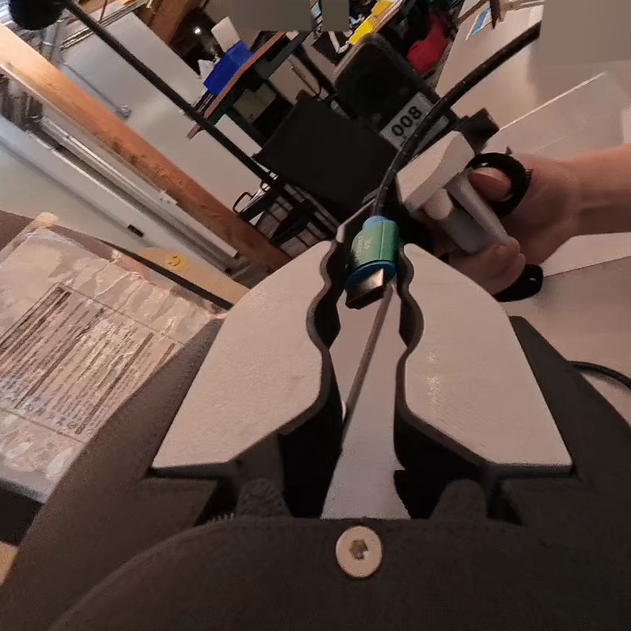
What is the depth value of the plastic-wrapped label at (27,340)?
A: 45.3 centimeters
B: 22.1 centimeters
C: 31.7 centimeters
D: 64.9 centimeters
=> A: 45.3 centimeters
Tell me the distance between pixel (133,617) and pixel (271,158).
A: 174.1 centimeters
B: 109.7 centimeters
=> B: 109.7 centimeters
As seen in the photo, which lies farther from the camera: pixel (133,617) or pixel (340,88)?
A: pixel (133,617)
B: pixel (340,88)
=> B: pixel (340,88)
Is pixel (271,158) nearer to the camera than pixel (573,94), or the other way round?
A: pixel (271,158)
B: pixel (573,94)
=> B: pixel (573,94)
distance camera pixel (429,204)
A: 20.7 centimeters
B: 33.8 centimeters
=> A: 20.7 centimeters
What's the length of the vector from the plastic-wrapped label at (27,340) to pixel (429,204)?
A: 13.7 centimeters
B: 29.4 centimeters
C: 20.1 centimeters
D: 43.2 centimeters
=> D: 43.2 centimeters
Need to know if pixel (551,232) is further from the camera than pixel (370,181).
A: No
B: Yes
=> A: No
